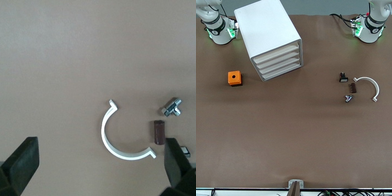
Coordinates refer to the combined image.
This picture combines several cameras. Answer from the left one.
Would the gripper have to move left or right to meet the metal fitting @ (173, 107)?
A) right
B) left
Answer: A)
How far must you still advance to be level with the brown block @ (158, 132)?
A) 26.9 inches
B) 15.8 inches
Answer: B)
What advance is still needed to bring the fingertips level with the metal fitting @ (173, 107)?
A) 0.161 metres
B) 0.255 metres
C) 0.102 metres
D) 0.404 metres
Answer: D)
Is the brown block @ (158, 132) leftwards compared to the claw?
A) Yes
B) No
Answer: B)
